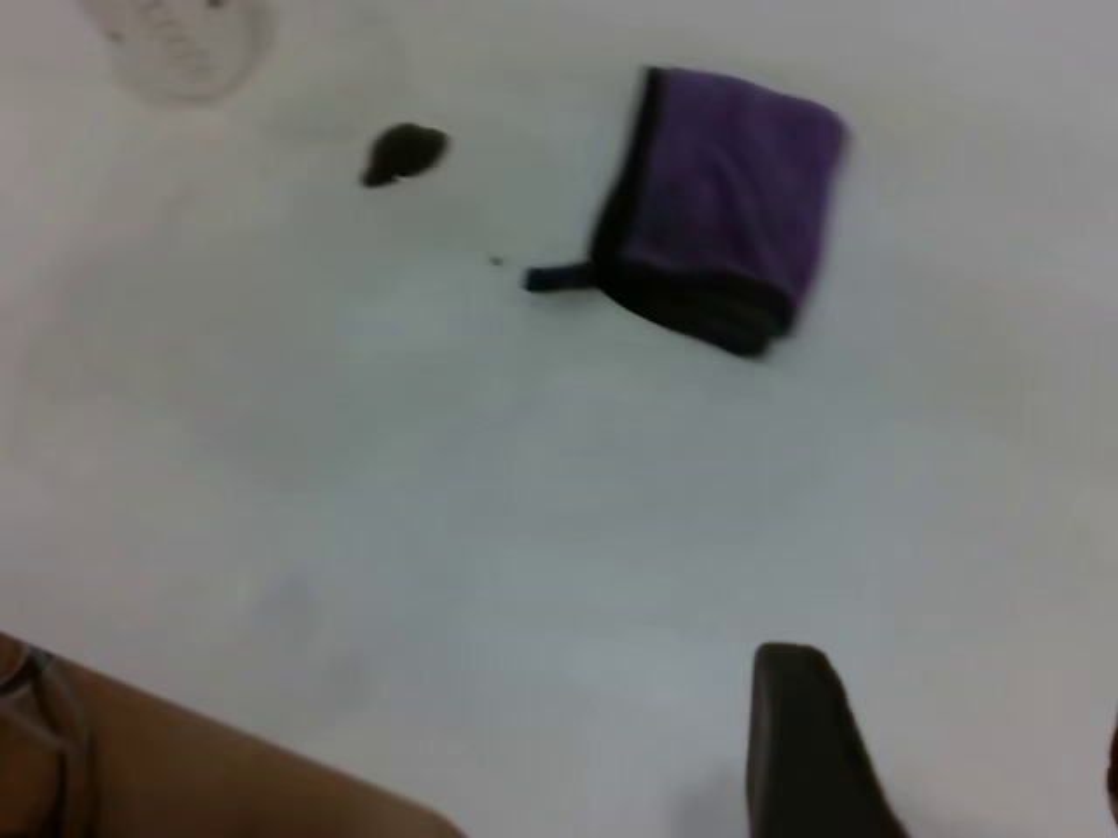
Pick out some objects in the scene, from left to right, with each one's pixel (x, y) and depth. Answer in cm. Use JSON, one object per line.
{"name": "white cup", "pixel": [182, 51], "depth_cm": 52.4}
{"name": "small black object", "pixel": [404, 151], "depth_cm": 54.2}
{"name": "purple folded cloth", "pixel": [711, 226], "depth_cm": 49.4}

